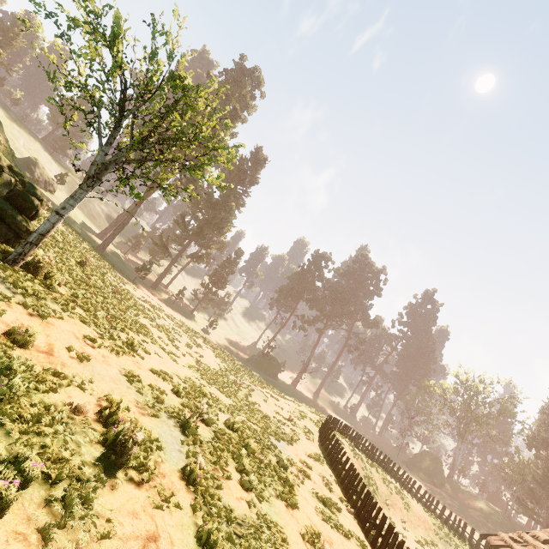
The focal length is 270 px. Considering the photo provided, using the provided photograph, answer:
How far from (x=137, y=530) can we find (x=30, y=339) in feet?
17.2

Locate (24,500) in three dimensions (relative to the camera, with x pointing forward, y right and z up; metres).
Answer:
(3.67, -3.34, -3.02)

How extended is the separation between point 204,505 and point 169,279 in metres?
70.3

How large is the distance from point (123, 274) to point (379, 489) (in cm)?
3574

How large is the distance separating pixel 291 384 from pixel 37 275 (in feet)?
185

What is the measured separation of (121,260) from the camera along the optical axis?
43.4m

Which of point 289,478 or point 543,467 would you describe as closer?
point 289,478

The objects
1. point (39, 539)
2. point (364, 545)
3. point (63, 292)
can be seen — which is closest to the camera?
point (39, 539)

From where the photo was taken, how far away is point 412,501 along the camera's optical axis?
25.9m

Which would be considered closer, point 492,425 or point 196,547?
point 196,547

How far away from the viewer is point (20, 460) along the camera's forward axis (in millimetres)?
3859

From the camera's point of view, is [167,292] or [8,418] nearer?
[8,418]

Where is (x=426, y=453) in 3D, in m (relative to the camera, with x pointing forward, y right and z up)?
(53.97, 29.94, -35.16)

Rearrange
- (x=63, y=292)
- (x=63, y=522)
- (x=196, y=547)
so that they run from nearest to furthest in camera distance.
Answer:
(x=63, y=522)
(x=196, y=547)
(x=63, y=292)

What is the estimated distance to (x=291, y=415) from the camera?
2022 cm

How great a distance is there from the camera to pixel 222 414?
12.5 meters

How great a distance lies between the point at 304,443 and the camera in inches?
680

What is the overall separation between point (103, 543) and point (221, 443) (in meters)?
5.80

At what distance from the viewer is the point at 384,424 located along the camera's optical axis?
70.3 metres

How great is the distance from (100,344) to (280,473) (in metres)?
8.18

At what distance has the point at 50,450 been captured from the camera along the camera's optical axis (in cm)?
446

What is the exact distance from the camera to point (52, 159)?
180ft

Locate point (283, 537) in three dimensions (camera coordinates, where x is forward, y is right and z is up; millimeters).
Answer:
(6684, 219, -6402)
